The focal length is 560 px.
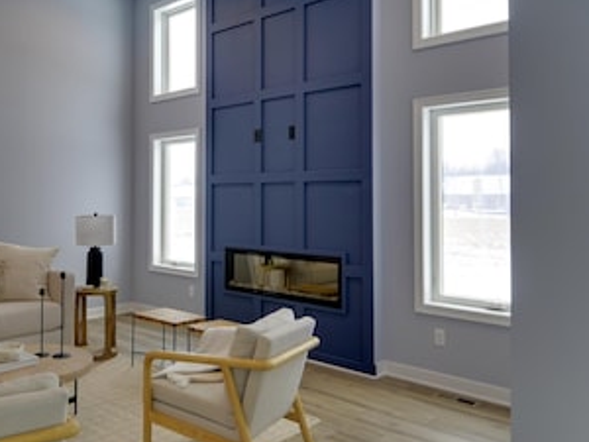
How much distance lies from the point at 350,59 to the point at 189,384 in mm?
3148

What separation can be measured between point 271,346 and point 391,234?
2487 mm

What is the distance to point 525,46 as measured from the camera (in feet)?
7.95

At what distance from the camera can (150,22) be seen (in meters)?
6.50

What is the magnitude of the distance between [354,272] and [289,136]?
4.49 ft

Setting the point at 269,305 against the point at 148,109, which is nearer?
the point at 269,305

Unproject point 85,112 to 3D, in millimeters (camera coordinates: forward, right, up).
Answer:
(6148, -2444, 1266)

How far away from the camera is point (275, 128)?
211 inches

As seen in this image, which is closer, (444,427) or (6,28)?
(444,427)

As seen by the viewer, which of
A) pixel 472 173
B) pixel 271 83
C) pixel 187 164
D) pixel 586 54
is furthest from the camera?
pixel 187 164

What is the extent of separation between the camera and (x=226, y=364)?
2.50 metres

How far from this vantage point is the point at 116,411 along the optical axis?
11.8 feet

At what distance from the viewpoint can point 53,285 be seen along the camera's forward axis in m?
4.42

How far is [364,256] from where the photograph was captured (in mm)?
4797

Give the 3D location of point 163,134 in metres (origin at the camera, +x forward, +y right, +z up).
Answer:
(6.43, -1.56, 1.03)

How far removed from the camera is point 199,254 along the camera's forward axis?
611 cm

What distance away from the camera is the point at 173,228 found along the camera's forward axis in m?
6.62

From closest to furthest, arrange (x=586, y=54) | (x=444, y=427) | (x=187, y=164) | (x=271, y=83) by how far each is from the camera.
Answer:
(x=586, y=54), (x=444, y=427), (x=271, y=83), (x=187, y=164)

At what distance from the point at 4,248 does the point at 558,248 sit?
409cm

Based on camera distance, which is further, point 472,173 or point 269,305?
point 269,305

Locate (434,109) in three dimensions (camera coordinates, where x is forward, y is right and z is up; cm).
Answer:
(459, 103, 87)

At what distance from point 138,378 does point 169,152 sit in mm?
3163

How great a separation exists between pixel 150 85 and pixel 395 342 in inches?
158
